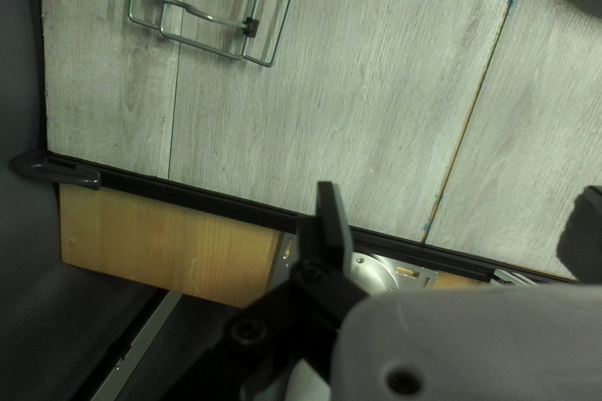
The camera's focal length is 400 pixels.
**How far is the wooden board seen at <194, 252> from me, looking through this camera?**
0.516m

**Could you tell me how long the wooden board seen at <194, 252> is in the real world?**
0.283m

